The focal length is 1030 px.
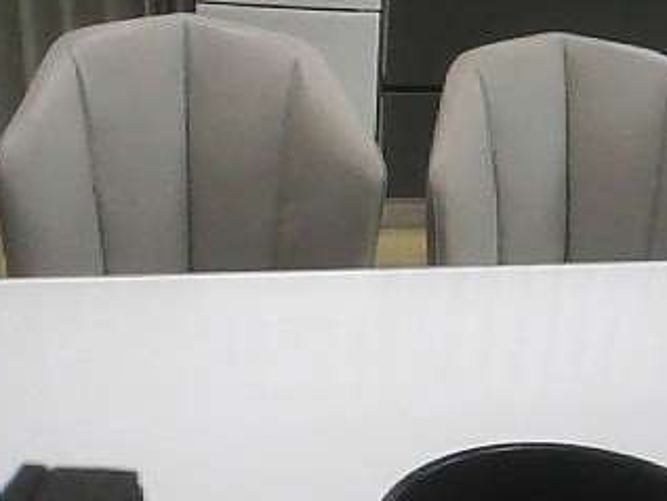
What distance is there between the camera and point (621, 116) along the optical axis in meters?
1.44

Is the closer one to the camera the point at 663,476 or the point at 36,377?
the point at 663,476

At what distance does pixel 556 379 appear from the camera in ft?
2.49

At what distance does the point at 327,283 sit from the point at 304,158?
1.466ft

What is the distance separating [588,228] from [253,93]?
19.86 inches

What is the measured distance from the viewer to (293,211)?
1.38m

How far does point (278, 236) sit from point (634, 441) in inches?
30.91

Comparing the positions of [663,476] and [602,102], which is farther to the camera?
[602,102]

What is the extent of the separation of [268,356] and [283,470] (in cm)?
17.0

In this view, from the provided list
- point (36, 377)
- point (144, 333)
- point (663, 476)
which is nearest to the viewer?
point (663, 476)

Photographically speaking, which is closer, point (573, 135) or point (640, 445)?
point (640, 445)

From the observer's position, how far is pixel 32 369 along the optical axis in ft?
2.49

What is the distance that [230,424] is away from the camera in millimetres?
687

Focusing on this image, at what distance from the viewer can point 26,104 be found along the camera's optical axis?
4.286 feet

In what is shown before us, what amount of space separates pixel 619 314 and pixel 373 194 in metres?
0.50

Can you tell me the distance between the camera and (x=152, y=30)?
1.42m

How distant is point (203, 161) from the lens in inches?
55.34

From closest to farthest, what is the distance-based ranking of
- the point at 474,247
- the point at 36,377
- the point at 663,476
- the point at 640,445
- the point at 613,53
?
the point at 663,476 < the point at 640,445 < the point at 36,377 < the point at 474,247 < the point at 613,53

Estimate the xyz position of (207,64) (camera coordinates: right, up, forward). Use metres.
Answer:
(-0.167, 0.247, 1.410)

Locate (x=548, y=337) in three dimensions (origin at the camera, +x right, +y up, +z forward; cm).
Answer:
(17.7, -7.2, 83.7)

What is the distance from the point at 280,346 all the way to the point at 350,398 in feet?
0.34

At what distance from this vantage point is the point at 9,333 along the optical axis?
818 millimetres

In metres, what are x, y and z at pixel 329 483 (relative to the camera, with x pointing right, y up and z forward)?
(-0.003, -0.140, 0.616)
